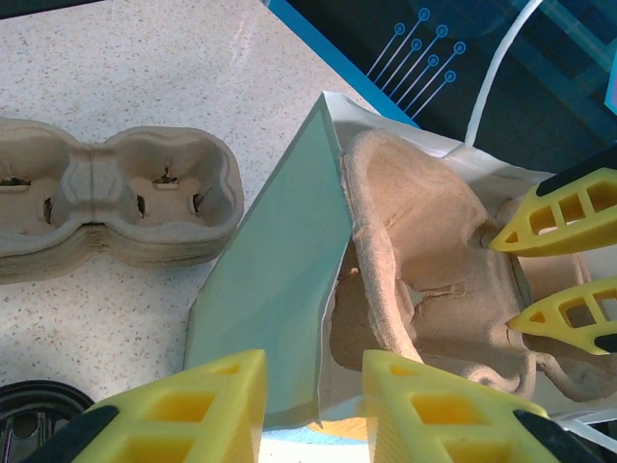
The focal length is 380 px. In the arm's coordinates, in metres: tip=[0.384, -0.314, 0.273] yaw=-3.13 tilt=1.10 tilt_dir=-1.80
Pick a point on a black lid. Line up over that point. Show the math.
Black lid: at (35, 407)
Going straight down, the gripper lands at: (292, 379)
Error right in the image ≈ -0.091 m
Error up in the image ≈ 0.009 m, ignoring height (the point only appears below the landing spot because of the viewpoint)
Image right, in the arm's axes = (cos(yaw), sin(yaw)) = (cos(-3.13), sin(-3.13)) = (-1.000, -0.012)
Image up, in the arm's axes = (-sin(yaw), cos(yaw)) = (0.012, -1.000)
Move = error right * image right + error up * image up = -0.091 * (-1.000, -0.012) + 0.009 * (0.012, -1.000) = (0.091, -0.008) m
Target = tip + move = (0.384, -0.314) + (0.091, -0.008) = (0.475, -0.322) m
Length of the move = sqrt(0.091^2 + (-0.008)^2) = 0.091 m
Lined up to begin with (within 0.02 m)? 0.091 >= 0.02, so no
